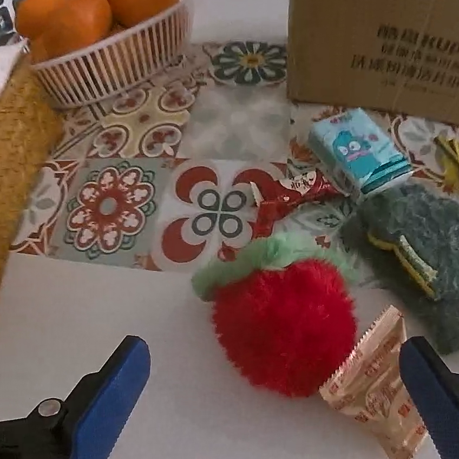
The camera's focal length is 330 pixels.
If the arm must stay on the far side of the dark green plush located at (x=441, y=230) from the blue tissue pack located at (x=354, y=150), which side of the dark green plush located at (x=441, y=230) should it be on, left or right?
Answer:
Right
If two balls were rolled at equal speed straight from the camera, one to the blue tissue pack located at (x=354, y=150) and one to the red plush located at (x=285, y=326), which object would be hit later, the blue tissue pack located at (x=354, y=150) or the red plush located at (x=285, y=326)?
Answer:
The blue tissue pack
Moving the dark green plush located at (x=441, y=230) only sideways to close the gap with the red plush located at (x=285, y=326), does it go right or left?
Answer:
Left
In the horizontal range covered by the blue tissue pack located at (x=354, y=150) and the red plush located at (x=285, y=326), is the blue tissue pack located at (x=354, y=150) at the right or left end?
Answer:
Right
